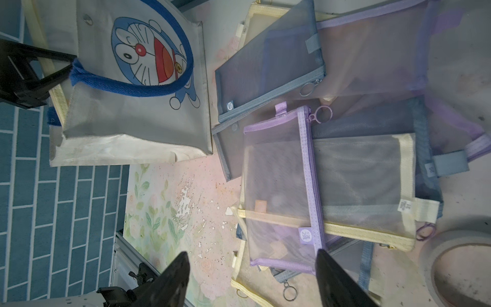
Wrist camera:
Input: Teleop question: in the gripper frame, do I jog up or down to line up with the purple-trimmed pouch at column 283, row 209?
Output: It's down in the gripper's frame.
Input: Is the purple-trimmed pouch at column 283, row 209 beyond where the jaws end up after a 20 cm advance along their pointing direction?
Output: no
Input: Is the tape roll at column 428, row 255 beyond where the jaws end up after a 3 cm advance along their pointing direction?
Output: yes
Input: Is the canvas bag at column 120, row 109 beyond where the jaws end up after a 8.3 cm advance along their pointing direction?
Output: yes
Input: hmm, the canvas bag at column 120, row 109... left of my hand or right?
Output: left
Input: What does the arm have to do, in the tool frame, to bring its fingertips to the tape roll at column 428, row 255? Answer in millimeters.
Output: The TCP reaches the tape roll at column 428, row 255 after a tool-frame translation of 203 mm right, 90 mm down and 67 mm forward.
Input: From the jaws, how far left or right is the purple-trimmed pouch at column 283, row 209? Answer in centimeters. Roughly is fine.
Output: For the purple-trimmed pouch at column 283, row 209: 5 cm right.
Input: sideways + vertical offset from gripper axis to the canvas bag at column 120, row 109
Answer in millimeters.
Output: Move the gripper 199 mm left and 32 mm up.
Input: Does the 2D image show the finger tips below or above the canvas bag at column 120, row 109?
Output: In the 2D image, the finger tips are below the canvas bag at column 120, row 109.
